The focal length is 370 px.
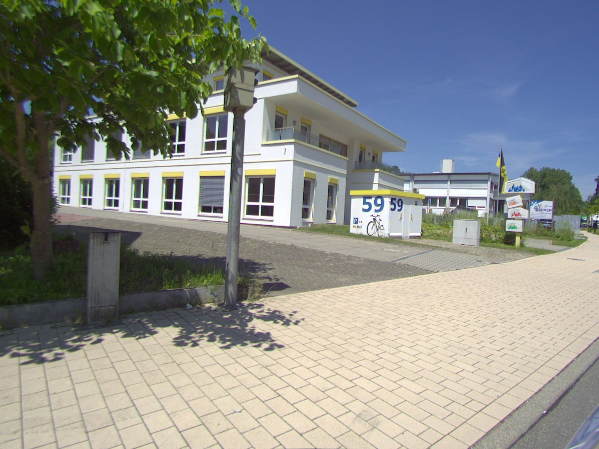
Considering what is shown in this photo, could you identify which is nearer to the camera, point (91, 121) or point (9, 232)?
point (91, 121)

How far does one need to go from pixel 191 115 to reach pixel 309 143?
53.2 feet

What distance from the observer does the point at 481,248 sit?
576 inches

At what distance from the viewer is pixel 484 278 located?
8312mm

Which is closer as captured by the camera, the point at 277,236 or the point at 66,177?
the point at 277,236

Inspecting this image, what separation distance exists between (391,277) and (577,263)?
7848 millimetres

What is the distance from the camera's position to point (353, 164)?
28.5 m

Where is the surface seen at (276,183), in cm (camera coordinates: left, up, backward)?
(119, 203, -1921)

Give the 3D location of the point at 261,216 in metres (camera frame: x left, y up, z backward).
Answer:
(2.02, 0.42, -19.97)

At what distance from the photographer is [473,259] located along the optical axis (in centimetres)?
1160

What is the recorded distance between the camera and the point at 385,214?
16255 mm

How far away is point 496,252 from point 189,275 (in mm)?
12037

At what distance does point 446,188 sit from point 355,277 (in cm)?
4599

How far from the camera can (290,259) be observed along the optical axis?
9.71 meters

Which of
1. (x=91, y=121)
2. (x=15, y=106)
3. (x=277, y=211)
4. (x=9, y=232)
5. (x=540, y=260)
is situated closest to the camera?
(x=15, y=106)

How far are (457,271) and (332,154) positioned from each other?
542 inches

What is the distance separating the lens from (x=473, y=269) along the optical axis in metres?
9.47

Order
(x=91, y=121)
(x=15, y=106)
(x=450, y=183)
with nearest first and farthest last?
1. (x=15, y=106)
2. (x=91, y=121)
3. (x=450, y=183)

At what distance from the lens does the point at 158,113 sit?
13.6 ft

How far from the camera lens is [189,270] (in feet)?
21.6

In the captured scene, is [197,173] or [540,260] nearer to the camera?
[540,260]

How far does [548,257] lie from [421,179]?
40.0 metres

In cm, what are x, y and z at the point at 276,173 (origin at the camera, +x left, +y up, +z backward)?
(117, 254, -1921)
